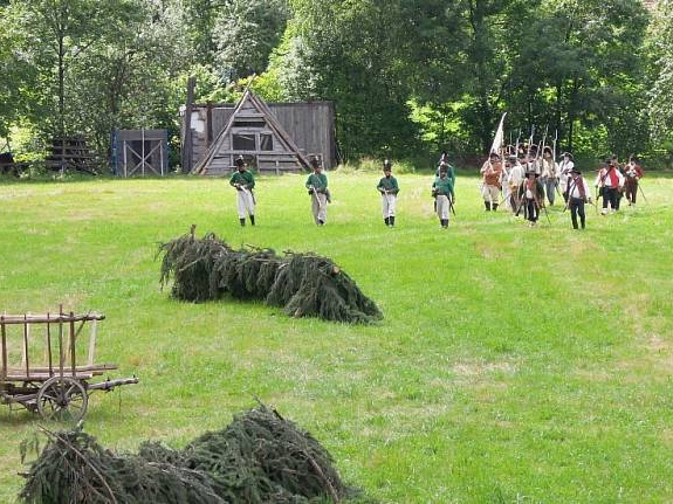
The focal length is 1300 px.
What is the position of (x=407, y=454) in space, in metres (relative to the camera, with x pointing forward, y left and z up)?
(13.33, -0.73, -2.07)

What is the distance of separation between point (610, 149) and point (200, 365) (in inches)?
1959

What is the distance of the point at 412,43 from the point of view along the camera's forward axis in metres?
61.3

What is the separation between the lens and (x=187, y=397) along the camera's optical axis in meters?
16.3

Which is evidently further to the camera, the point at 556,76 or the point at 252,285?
the point at 556,76

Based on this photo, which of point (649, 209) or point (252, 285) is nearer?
point (252, 285)

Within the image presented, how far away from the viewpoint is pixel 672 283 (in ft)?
84.0

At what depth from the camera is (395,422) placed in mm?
14763

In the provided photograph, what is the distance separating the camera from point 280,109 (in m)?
62.5

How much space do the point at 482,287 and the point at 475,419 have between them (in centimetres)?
1000

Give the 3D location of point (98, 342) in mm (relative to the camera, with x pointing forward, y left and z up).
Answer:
(19817, 3623, -1374)

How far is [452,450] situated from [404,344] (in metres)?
6.12

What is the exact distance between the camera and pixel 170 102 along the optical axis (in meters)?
65.6

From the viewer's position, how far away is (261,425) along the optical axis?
11.2m

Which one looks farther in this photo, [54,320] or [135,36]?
[135,36]

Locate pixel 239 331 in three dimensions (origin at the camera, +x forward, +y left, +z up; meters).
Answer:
(20.60, 1.54, -1.26)

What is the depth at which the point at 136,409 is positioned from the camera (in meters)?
15.6

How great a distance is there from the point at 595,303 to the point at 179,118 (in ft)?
143

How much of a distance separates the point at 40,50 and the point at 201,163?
30.9 ft

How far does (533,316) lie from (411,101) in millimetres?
44996

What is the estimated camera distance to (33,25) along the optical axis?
60.4m

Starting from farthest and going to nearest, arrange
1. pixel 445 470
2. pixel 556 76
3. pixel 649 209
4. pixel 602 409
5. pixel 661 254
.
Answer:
pixel 556 76 > pixel 649 209 > pixel 661 254 > pixel 602 409 > pixel 445 470

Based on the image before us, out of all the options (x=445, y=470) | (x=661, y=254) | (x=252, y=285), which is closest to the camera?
(x=445, y=470)
